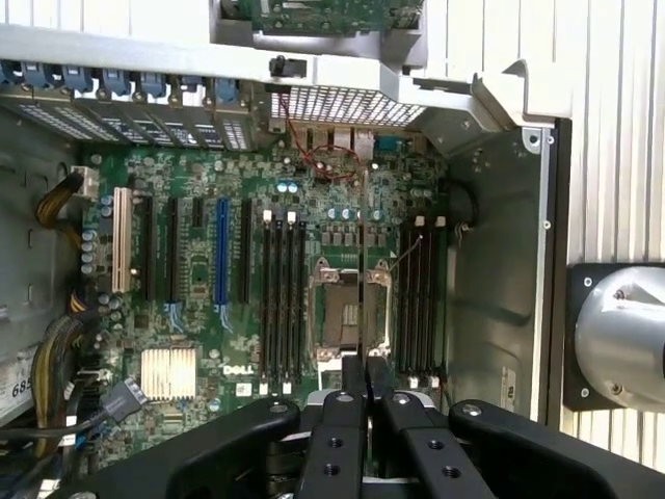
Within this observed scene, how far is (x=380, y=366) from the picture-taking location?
0.454 ft

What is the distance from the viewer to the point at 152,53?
0.204 m

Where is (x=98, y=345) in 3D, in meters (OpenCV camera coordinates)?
(-0.196, 0.077, 0.340)

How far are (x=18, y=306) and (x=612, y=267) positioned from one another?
21.16 inches

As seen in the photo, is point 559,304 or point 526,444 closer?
point 526,444

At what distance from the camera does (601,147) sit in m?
0.435

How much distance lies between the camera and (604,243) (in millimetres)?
438

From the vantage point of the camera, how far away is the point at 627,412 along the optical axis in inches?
17.46

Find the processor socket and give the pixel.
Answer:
(353, 311)

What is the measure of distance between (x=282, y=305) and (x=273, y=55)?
0.214 m

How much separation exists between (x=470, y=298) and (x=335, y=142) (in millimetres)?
177

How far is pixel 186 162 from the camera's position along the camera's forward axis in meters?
0.356

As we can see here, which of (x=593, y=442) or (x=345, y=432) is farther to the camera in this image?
(x=593, y=442)

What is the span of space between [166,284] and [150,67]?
0.197m

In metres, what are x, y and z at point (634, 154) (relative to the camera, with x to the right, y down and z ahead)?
(0.331, -0.109, 0.442)

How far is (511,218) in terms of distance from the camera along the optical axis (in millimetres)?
278

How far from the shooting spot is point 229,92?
0.789 feet

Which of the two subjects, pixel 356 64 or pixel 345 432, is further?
pixel 356 64
